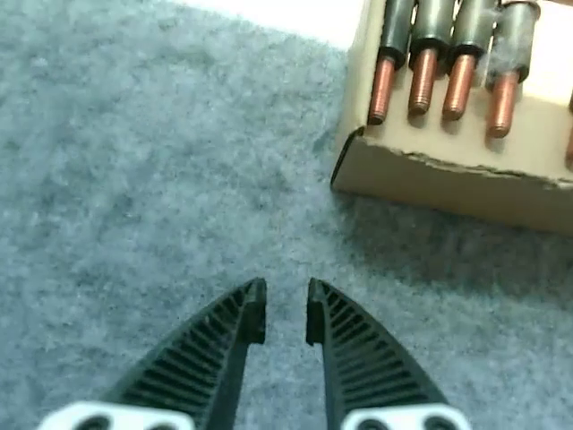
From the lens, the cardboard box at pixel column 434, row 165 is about 12.9 cm away.
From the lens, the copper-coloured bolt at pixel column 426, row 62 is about 18.2 cm away.
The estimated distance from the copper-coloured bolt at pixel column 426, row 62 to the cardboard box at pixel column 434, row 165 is 7.6 cm.
